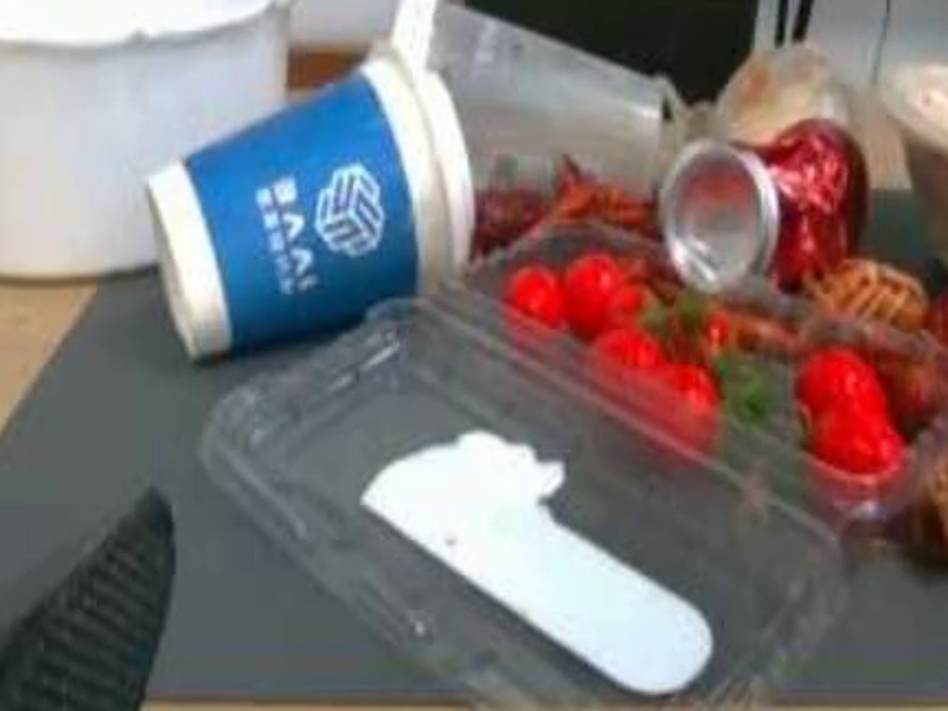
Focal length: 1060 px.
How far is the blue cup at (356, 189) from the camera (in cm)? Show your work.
Physical size ≈ 12.2 cm
Edge pixels: (165, 285), (461, 137)
Apparent size = √((461 − 165)² + (285 − 137)²) = 331 px
Depth = focal length × physical size ÷ apparent size = 1060 × 12.2 ÷ 331 = 39.1 cm
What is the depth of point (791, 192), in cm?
48.0
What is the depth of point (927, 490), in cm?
32.8
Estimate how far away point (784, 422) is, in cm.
36.8
